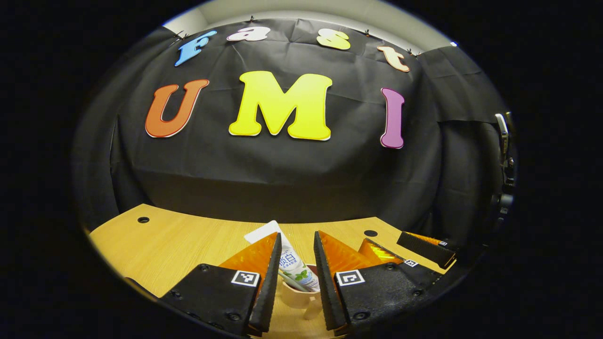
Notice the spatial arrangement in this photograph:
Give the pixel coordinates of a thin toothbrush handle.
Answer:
(288, 279)

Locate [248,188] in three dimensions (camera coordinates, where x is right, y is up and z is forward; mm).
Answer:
(-170, -63, 478)

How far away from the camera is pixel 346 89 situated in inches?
19.94

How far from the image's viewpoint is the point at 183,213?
43.2 centimetres

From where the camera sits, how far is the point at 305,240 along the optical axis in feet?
1.341

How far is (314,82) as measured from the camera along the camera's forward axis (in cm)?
48.3

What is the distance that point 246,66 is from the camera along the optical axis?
16.95 inches

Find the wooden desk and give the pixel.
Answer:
(179,240)

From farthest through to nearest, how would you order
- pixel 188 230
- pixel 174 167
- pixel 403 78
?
pixel 403 78, pixel 174 167, pixel 188 230

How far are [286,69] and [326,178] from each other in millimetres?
506

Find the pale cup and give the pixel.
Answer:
[297, 297]

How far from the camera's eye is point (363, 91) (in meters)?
0.513

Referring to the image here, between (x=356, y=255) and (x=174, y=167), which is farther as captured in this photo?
(x=174, y=167)

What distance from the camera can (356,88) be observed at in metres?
0.512

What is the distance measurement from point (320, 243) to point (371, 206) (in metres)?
0.568

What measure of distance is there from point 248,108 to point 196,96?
9.32 inches

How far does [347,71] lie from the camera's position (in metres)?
0.508

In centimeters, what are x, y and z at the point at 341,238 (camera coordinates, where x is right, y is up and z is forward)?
(13.5, -24.4, 42.5)

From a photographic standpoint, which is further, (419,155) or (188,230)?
(419,155)

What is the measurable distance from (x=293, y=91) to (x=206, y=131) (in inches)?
13.58
